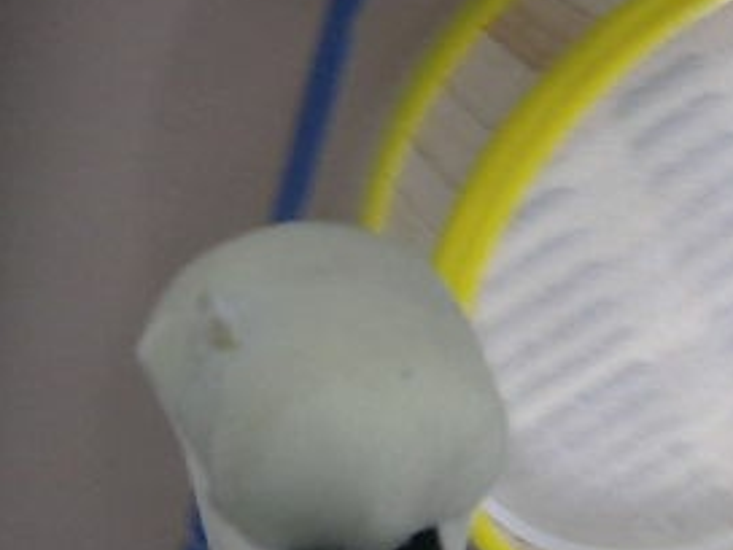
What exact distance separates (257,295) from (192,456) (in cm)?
2.0

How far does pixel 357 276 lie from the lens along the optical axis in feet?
0.497

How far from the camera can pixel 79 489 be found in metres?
0.388

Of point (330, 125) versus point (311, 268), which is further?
point (330, 125)

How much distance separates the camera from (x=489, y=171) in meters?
0.311

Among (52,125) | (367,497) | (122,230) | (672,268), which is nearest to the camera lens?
(367,497)

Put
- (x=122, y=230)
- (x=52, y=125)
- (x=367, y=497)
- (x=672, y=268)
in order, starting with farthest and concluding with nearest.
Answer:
1. (x=672, y=268)
2. (x=122, y=230)
3. (x=52, y=125)
4. (x=367, y=497)

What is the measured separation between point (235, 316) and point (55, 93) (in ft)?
0.647

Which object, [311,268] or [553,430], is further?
[553,430]

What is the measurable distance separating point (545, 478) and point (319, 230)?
25.9cm

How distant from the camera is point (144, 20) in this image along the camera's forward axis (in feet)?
1.046

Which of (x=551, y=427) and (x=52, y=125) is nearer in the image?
(x=52, y=125)

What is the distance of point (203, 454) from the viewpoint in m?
0.143

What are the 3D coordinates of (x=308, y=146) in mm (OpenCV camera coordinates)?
(-16, -36, 353)

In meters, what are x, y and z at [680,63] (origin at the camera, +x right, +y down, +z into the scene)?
(0.085, -0.058, 0.342)

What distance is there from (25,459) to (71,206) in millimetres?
86

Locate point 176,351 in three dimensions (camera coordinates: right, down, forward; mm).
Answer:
(-22, 9, 146)

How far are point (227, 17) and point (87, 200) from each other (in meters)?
0.065

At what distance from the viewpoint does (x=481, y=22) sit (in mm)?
341

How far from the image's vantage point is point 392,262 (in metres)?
0.157

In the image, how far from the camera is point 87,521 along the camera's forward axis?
1.299 ft

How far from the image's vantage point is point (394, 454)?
14.2 centimetres

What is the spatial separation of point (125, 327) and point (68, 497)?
62mm
